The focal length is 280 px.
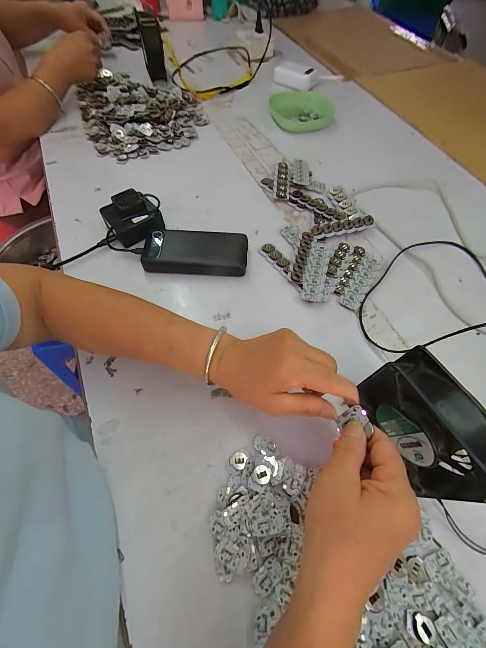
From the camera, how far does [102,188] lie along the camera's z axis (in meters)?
0.52

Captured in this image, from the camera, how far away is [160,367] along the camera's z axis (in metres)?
0.35

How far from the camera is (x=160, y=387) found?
0.34 metres

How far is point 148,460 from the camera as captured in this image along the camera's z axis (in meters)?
0.30

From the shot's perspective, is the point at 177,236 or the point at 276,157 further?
the point at 276,157

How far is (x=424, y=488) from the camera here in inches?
10.88

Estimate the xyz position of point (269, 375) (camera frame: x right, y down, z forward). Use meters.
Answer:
(0.022, 0.043, 0.231)

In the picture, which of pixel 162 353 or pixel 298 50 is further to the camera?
pixel 298 50

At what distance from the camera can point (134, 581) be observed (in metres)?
0.25

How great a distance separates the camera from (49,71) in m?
0.64

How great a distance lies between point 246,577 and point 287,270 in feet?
1.21

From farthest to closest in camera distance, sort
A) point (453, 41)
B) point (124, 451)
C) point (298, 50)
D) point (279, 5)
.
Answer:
1. point (453, 41)
2. point (279, 5)
3. point (298, 50)
4. point (124, 451)

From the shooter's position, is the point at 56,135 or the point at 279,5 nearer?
the point at 56,135

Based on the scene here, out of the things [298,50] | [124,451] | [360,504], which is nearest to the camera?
[360,504]

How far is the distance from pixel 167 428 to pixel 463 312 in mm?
453

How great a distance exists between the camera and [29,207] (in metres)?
0.73

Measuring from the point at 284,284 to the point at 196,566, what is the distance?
1.141 ft

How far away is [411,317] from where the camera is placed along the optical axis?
402 millimetres

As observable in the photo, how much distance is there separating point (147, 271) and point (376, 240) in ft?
1.26

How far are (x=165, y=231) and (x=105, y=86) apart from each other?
0.53 m

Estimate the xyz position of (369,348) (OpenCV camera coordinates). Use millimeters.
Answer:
(169, 32, 373)

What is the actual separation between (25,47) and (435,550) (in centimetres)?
139.3

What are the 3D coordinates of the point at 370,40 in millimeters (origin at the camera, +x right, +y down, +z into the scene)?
(487, -1087, 1065)
